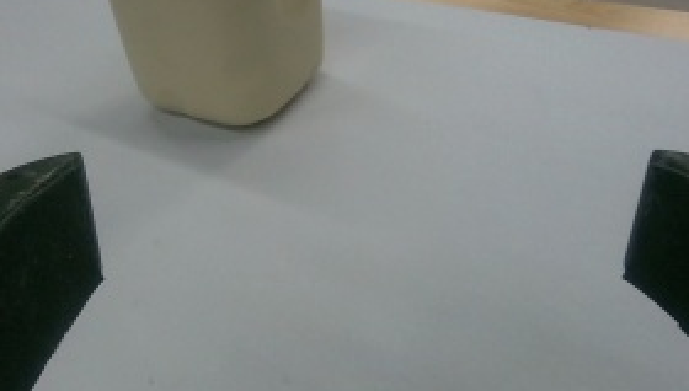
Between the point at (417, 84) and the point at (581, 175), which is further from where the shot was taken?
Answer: My answer is the point at (417, 84).
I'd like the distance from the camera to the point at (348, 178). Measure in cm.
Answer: I'd estimate 23 centimetres.
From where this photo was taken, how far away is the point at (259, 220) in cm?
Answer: Looks like 21 centimetres.
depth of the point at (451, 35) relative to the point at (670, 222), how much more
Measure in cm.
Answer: The point at (451, 35) is 24 centimetres farther back.
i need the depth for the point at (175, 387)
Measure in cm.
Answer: Around 16 centimetres.
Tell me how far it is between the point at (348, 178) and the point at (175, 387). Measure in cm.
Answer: The distance is about 11 centimetres.
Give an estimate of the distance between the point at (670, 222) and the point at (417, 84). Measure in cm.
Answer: Somewhere around 21 centimetres.
